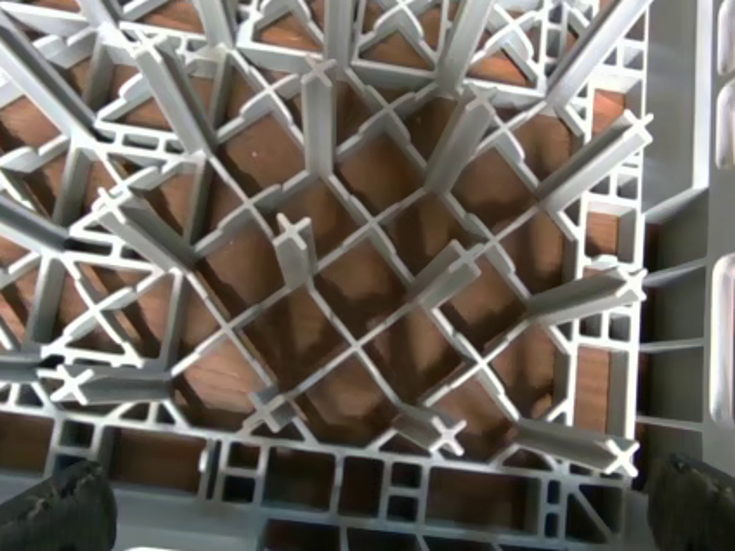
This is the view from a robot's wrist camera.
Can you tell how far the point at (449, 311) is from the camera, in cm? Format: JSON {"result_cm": 25.8}
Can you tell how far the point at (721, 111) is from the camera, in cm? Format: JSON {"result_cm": 22.0}
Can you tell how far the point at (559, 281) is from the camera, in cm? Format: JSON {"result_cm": 26.5}
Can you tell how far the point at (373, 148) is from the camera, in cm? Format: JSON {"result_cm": 26.6}
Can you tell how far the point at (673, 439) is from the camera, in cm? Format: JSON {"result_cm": 22.1}
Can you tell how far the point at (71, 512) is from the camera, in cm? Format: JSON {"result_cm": 8.2}
